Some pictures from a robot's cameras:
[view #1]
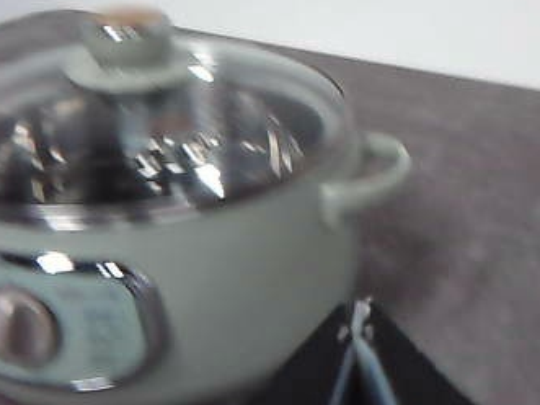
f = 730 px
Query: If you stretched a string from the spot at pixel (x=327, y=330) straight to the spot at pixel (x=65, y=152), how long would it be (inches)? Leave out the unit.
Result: 16.9
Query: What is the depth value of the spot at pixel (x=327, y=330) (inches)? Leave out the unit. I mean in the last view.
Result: 4.6
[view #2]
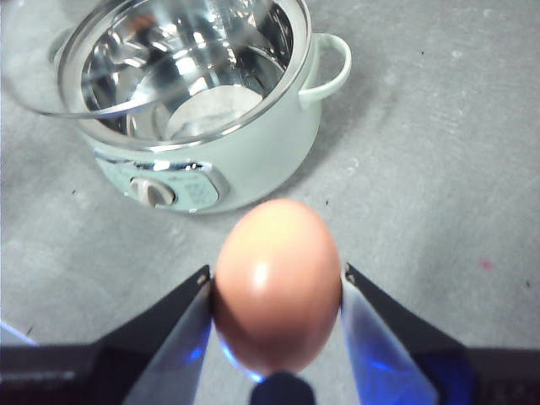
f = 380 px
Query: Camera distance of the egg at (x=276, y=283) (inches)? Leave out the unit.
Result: 4.2
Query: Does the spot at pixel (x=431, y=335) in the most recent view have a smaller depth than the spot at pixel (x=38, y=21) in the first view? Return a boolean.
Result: true
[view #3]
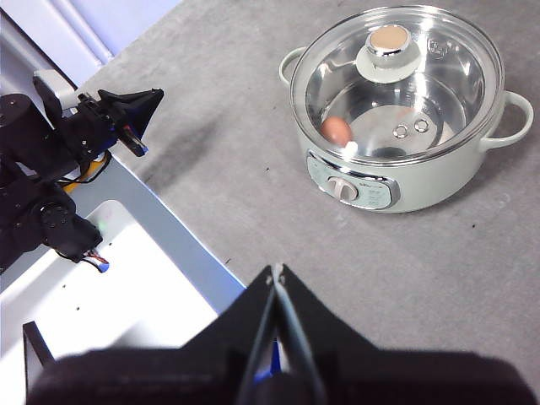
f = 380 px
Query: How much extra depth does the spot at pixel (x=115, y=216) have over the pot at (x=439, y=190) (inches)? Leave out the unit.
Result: 6.9
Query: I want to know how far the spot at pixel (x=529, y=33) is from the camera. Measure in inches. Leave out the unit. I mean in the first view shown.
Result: 30.8
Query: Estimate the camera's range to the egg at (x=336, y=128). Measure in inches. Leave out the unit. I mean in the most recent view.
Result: 20.8
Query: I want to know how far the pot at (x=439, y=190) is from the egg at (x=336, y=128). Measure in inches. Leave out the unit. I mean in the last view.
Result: 6.3
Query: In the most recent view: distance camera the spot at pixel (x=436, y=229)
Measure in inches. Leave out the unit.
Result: 19.4
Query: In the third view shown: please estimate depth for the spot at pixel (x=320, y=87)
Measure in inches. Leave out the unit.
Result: 20.8
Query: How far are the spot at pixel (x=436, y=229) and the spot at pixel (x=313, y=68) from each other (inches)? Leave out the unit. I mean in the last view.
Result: 10.5
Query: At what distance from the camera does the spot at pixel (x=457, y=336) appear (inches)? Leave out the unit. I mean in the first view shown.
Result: 17.8
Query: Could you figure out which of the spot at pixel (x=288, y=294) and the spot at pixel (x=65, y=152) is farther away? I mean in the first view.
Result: spot at pixel (x=65, y=152)
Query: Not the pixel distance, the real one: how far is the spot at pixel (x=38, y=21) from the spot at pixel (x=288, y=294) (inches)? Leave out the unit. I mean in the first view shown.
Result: 32.8
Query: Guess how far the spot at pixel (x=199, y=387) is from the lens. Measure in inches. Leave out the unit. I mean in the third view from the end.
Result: 15.0
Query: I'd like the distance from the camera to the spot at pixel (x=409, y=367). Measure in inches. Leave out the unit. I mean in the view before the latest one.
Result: 3.1
